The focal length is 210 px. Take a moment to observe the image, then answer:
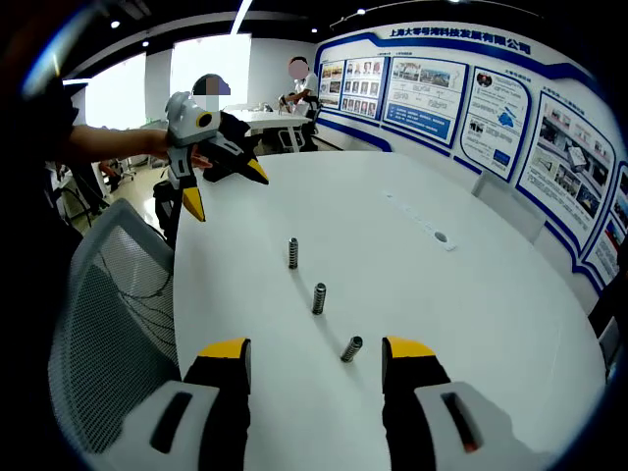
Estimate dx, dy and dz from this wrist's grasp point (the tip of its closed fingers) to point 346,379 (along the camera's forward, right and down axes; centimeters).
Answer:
(8.8, 3.2, 10.7)

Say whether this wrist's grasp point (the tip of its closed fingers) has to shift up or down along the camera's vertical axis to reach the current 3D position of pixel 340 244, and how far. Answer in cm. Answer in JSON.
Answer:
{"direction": "up", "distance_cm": 5.7}

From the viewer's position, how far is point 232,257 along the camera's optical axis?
353 millimetres

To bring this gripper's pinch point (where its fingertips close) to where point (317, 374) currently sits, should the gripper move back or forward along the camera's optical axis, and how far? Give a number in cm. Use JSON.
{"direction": "forward", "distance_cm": 9.2}

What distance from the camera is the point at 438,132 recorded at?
183.4cm

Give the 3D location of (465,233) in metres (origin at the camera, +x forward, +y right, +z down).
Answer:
(0.510, 0.446, -0.029)

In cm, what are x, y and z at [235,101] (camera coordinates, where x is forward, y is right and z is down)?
(334.4, -172.6, -294.6)

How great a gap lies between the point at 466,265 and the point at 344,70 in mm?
3986

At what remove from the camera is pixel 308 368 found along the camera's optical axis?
0.729ft

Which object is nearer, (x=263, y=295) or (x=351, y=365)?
(x=351, y=365)

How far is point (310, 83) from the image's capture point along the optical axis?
2.13m

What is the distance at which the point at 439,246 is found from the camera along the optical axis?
440 mm

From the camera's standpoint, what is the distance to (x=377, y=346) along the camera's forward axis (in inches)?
9.85

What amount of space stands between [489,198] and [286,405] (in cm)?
111.6

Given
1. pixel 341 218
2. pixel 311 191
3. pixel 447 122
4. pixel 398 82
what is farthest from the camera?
pixel 398 82

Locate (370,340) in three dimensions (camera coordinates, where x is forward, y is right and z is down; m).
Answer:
(0.259, 0.073, 0.135)

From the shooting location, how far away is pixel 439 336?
0.26 meters

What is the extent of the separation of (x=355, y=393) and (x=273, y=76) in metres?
4.96

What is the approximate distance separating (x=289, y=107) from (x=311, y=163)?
7.789 ft

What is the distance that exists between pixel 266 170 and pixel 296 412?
69.7 cm

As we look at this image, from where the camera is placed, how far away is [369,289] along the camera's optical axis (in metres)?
0.33

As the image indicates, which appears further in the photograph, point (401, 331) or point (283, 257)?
point (283, 257)

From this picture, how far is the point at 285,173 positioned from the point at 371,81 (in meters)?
2.98

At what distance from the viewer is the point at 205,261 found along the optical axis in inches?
13.29

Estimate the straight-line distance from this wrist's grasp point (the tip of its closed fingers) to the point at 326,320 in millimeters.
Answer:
162

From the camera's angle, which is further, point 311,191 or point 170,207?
point 170,207

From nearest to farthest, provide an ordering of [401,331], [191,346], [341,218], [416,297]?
1. [191,346]
2. [401,331]
3. [416,297]
4. [341,218]
